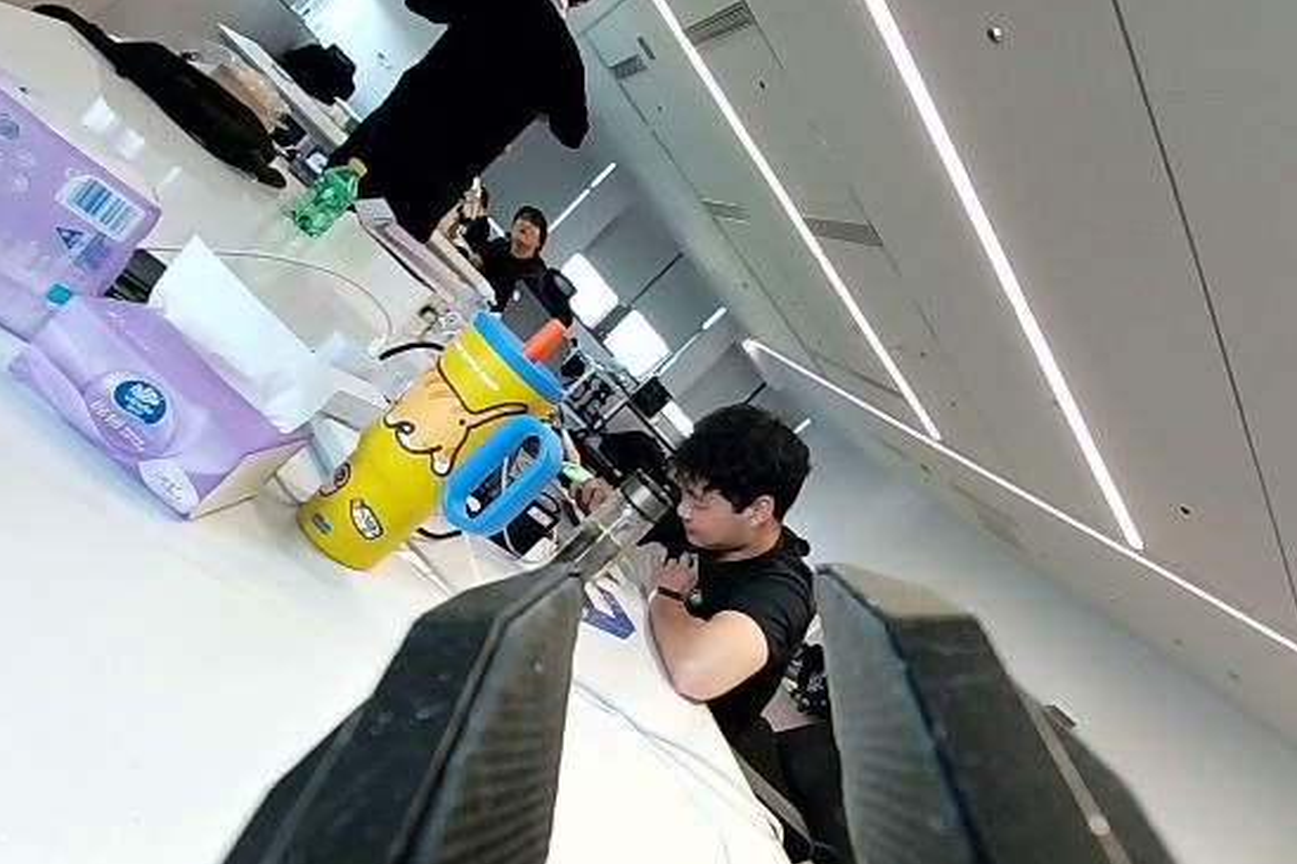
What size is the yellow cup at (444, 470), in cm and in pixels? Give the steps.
Actual size ~ 20.3 cm
Edge pixels: (351, 566), (544, 368)
Size in pixels = sqrt((544 - 351)**2 + (566 - 368)**2) = 277 px
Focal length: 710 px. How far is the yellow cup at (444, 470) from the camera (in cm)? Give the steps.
Depth = focal length * actual size / size in pixels = 710 * 20.3 / 277 = 52.0 cm
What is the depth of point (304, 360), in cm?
44.2
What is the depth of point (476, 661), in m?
0.07
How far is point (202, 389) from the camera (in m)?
0.41
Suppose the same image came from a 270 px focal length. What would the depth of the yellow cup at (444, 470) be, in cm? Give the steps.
Depth = focal length * actual size / size in pixels = 270 * 20.3 / 277 = 19.8 cm
